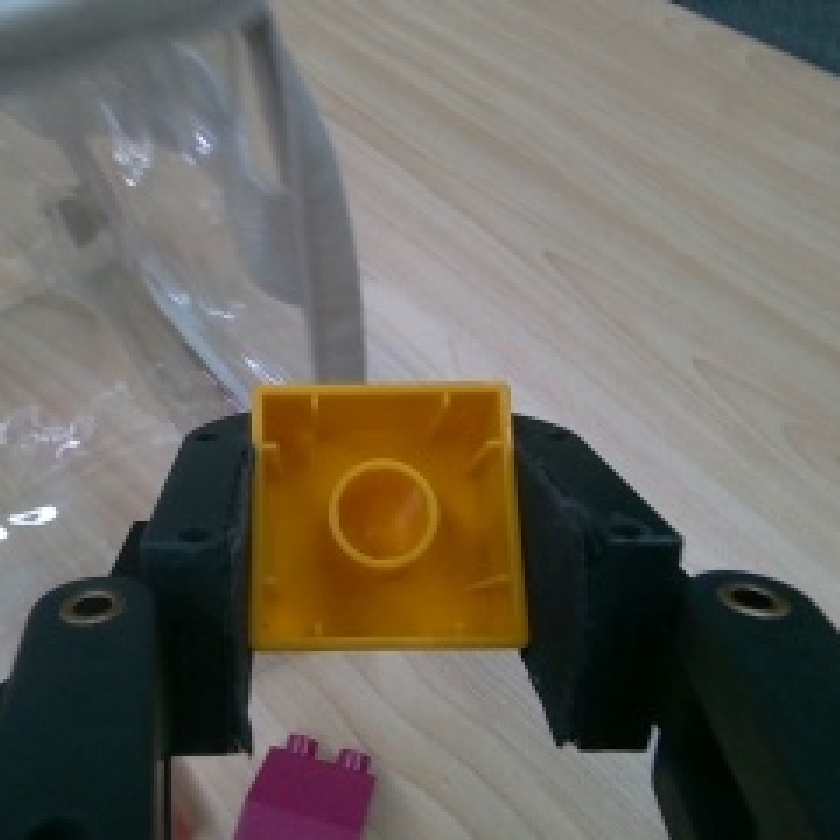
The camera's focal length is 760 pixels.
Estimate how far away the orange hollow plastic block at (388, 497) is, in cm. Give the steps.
Real size ≈ 3.2 cm
Endpoints: (388, 386), (388, 645)
Size in the image = 645 - 386 = 259 px
Depth = focal length × real size / size in the image = 760 × 3.2 / 259 = 9.4 cm
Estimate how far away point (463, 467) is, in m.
0.104
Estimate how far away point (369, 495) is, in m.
0.099
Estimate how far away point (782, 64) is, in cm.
37.1
